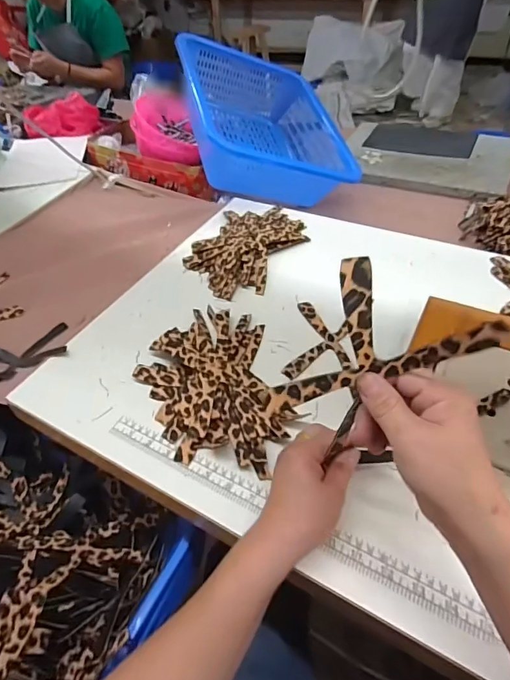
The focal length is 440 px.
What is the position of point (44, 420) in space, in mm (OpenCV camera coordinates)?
(-238, 90, 496)

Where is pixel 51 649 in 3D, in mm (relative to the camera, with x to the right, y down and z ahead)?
(-205, 312, 454)

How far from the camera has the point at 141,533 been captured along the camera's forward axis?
59.8 centimetres

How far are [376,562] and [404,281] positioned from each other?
0.379 metres

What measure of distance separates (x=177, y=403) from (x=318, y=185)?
0.613 meters

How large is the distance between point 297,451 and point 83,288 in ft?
1.551

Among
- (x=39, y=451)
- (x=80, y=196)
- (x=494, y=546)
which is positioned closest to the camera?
(x=494, y=546)

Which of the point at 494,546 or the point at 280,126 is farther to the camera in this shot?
the point at 280,126

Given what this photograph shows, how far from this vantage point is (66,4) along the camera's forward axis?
1492mm

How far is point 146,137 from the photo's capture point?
939 mm

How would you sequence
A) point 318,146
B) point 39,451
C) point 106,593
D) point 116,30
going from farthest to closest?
point 116,30 > point 318,146 > point 39,451 > point 106,593

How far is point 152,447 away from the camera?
46.8 cm

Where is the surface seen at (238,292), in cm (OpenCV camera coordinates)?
(-2.4, -7.0, 63.0)

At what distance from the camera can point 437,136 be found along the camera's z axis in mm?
1067

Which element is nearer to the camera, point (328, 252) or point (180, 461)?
point (180, 461)

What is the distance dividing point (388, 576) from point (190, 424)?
0.225 metres

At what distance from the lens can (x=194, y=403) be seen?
1.573 feet

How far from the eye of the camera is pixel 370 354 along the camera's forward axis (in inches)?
11.73

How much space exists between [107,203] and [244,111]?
1.515ft

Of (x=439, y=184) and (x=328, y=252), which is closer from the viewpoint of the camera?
(x=328, y=252)

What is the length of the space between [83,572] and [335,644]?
0.632m

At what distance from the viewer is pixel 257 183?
2.928ft

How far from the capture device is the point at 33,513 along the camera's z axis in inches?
23.55
